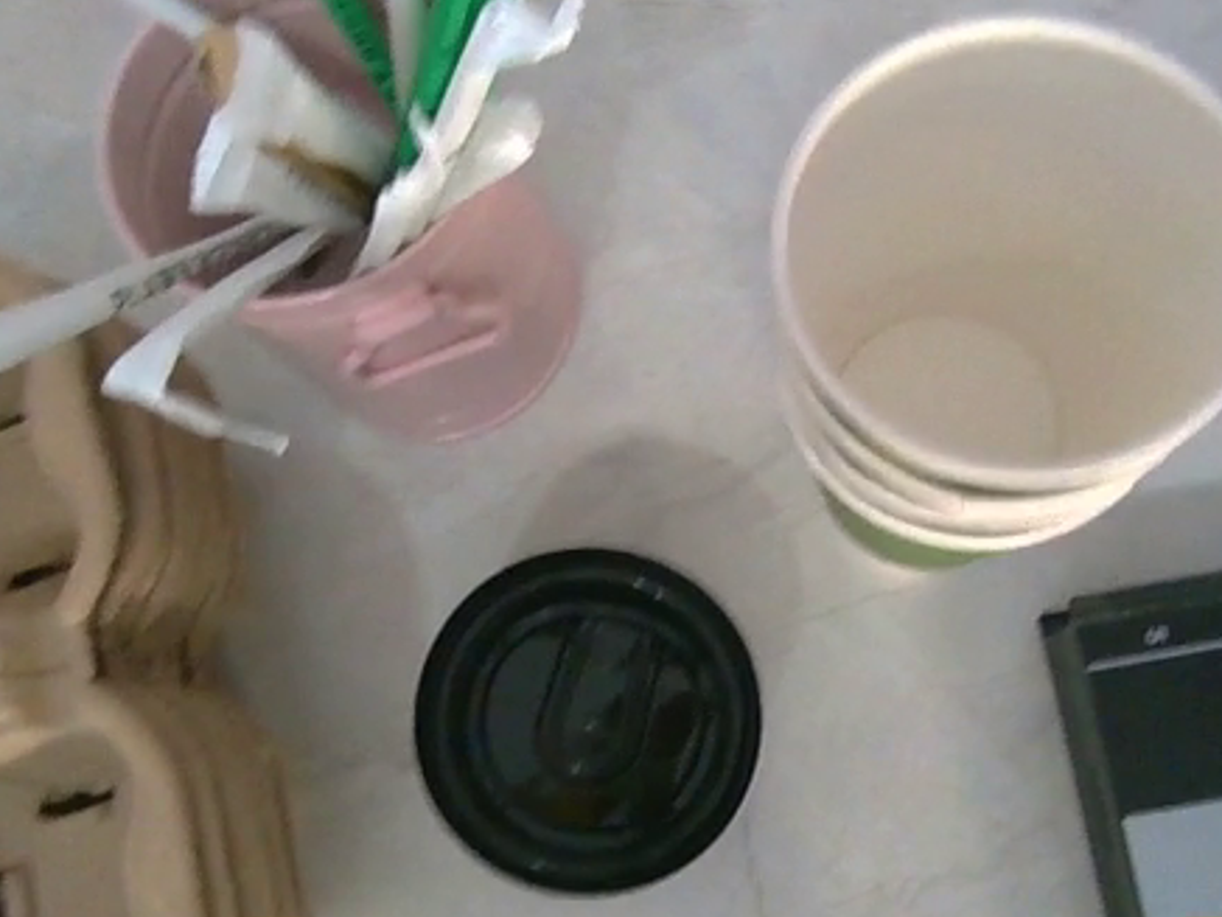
> Tell me the width of the black lid in the real world. Tell me briefly.
roughly 8.9 centimetres
